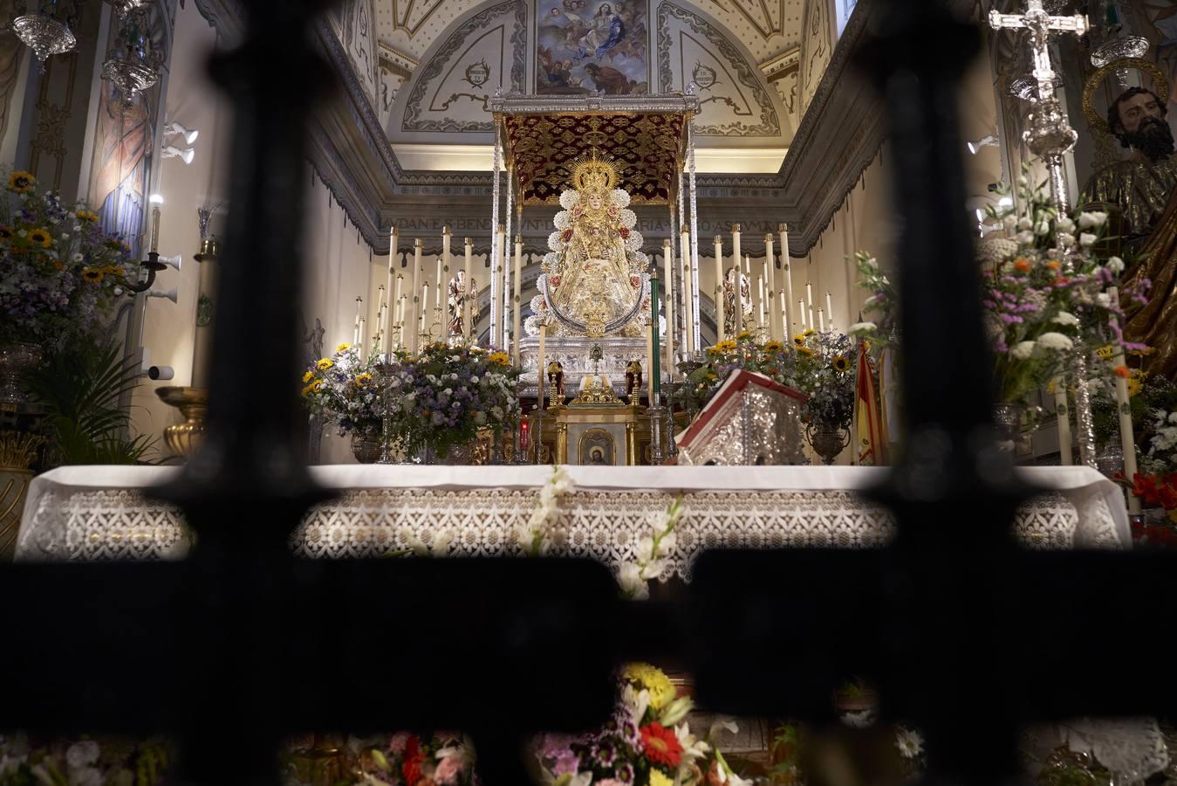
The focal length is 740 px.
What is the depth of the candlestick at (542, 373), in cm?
336.3
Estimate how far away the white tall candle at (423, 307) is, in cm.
553.7
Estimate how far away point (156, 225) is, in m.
3.895
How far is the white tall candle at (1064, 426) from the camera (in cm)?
263.7
